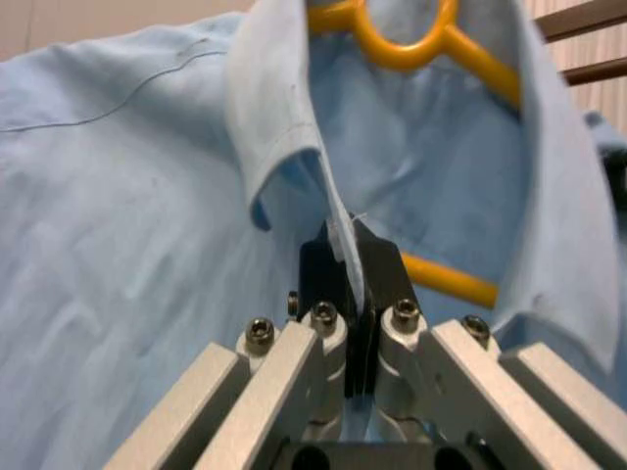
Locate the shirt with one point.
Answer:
(138,196)

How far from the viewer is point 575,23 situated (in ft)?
1.980
